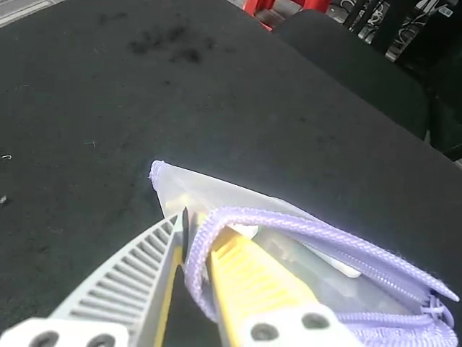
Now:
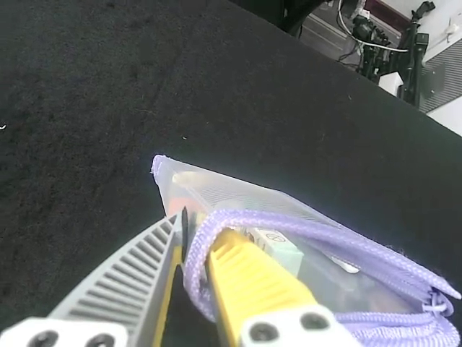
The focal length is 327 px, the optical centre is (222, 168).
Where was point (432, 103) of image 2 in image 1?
out of view
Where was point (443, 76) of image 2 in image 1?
out of view
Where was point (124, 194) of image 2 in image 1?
hidden
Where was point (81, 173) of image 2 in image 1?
hidden
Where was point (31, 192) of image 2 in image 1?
hidden
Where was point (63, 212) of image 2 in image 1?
hidden
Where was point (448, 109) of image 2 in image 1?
out of view
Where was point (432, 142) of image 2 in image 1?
out of view
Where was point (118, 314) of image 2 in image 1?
on the gripper
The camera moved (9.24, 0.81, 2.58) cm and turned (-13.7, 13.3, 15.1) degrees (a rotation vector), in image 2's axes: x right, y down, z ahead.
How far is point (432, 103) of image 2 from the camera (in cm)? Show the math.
Same point in image 1: out of view, so can't triangulate
Depth by eye ~ 69.2 cm
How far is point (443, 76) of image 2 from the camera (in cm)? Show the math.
Same point in image 1: out of view, so can't triangulate
Depth by eye ~ 70.2 cm
